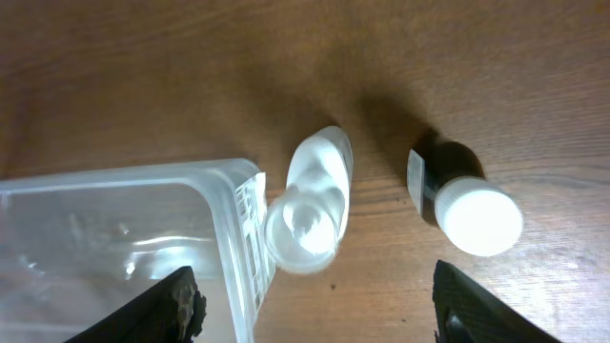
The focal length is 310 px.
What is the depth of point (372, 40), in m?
0.22
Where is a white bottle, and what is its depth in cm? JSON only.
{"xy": [306, 224], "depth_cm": 11.4}
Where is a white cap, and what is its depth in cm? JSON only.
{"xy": [479, 217], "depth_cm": 12.8}
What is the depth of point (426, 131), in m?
0.23
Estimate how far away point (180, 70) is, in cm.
25.8
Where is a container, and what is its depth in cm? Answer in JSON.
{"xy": [105, 228], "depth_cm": 30.9}
